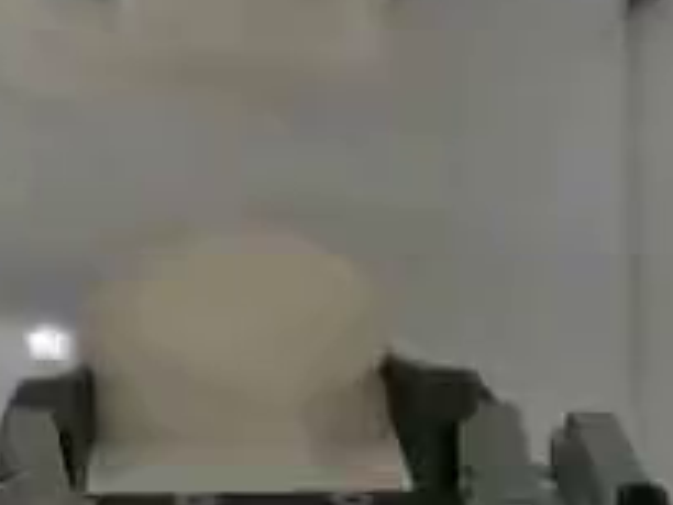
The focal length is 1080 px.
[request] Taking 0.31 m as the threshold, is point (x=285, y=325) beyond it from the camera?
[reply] nope
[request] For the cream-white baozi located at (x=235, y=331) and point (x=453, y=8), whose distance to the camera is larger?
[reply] point (x=453, y=8)
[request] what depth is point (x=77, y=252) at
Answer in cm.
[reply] ~45.1 cm
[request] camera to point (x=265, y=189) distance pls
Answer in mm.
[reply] ~492 mm
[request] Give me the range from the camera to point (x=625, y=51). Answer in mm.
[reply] ~591 mm
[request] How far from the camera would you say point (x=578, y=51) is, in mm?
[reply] ~580 mm
